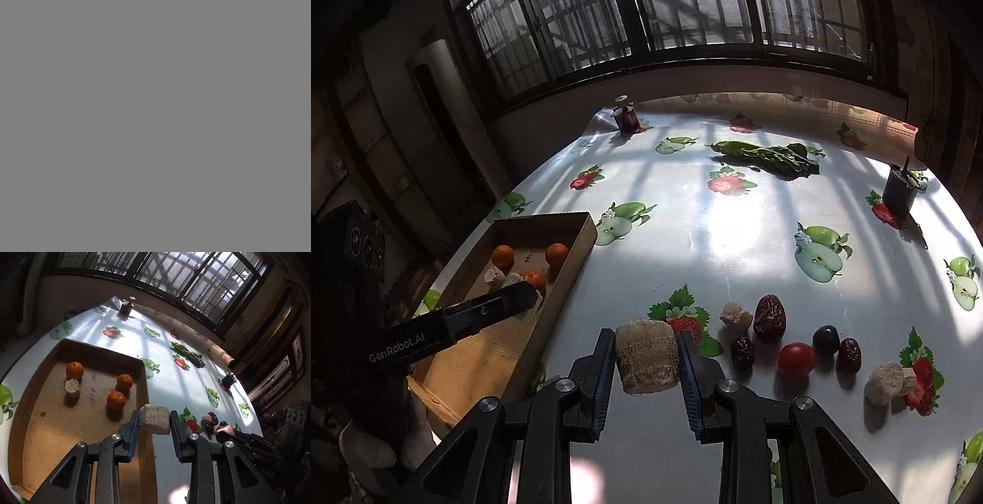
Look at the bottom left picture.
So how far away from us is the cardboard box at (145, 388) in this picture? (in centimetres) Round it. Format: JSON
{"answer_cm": 23}

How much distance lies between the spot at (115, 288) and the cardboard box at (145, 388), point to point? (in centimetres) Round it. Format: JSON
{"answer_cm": 122}

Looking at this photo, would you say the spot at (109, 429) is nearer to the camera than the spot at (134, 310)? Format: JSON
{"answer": true}

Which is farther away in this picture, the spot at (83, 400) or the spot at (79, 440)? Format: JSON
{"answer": "spot at (83, 400)"}

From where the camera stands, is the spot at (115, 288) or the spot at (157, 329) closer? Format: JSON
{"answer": "spot at (157, 329)"}

